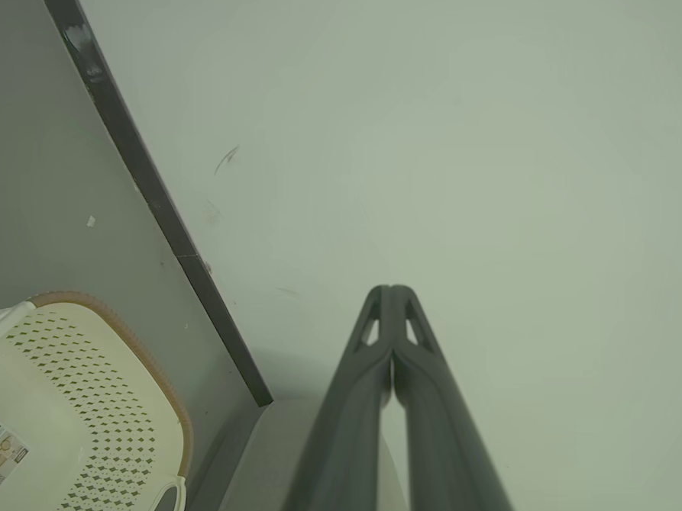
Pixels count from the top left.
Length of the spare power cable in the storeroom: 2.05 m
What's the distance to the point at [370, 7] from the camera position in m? Looks like 0.414 meters.
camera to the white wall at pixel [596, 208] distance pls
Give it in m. It's roughly 0.436 meters from the lens.
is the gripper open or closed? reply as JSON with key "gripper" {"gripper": "closed"}
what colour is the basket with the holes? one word Cream
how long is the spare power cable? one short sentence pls The spare power cable is 2.05 m long.
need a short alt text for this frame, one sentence Wrist camera view of gripper fingers in front of a pale wall, with a perforated plastic basket at lower left.
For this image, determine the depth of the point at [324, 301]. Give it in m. 0.637 meters from the camera.
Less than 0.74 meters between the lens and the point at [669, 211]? yep
